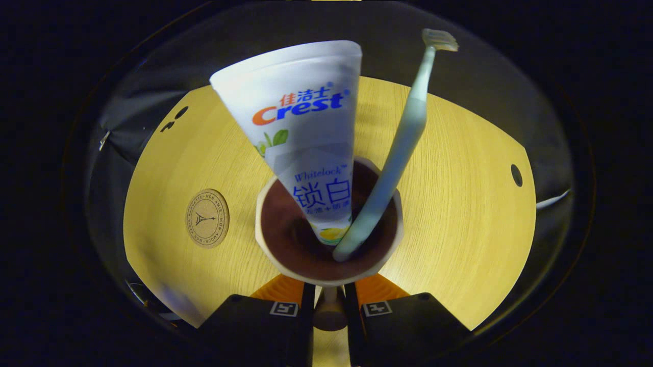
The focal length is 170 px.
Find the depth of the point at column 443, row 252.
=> 0.150 m.
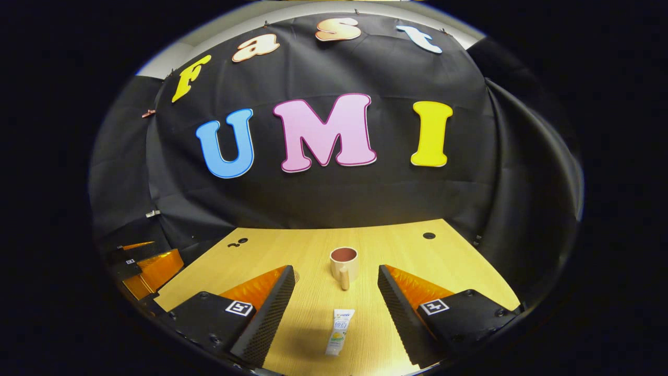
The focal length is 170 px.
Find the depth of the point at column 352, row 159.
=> 0.602 m.
